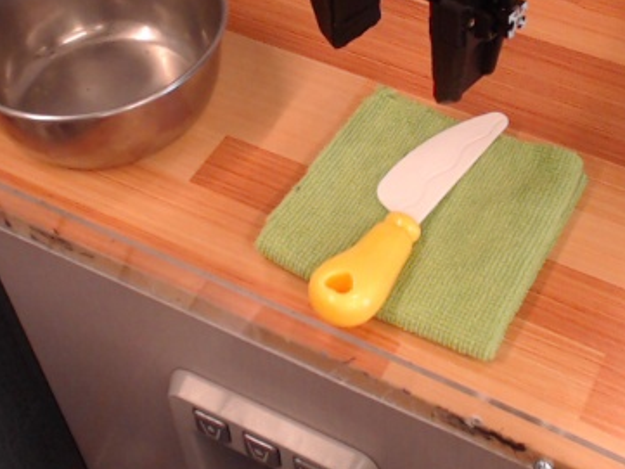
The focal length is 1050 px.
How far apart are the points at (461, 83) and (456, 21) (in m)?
0.03
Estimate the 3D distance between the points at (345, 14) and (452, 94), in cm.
5.9
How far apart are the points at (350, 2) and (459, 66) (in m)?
0.06
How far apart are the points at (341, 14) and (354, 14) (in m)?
0.007
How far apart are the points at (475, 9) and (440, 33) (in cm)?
1.7
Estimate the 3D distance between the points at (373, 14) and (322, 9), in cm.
2.7
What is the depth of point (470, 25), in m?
0.34
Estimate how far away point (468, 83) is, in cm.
37.8
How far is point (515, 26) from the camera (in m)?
0.35
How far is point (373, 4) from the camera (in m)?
0.41
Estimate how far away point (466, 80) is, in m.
0.36
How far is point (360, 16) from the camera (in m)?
0.41
